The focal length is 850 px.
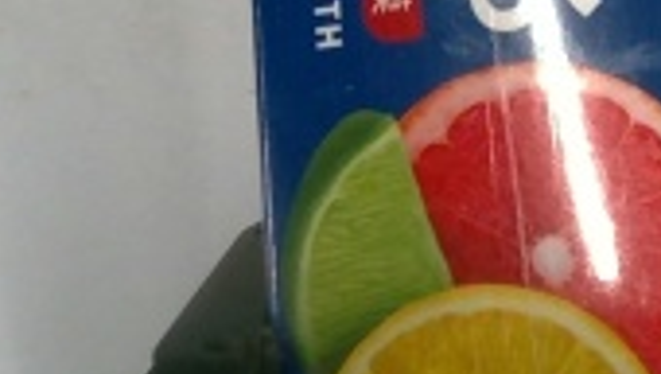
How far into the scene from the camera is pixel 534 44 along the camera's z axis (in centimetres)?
6.5

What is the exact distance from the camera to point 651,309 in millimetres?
58

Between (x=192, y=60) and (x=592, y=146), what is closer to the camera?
(x=592, y=146)

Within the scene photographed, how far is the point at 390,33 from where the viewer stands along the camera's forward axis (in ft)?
0.22

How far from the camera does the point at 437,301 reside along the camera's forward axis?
62 mm

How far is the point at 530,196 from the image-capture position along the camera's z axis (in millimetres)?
62

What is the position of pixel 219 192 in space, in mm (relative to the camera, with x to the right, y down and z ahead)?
(-17, 1, 139)

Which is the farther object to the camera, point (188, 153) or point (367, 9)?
point (188, 153)

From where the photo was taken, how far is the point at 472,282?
0.06 meters

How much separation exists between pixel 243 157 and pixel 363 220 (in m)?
0.08

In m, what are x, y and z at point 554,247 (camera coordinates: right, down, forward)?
(0.016, 0.004, 0.061)

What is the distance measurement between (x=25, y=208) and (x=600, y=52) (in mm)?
106

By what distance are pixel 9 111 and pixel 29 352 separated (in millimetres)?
39

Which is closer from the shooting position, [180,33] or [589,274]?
[589,274]

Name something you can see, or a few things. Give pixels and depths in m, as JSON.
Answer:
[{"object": "plastic wrap box", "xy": [538, 286], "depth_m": 0.060}]

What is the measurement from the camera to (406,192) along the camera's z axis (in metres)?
0.06

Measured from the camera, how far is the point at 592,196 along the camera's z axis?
61 millimetres
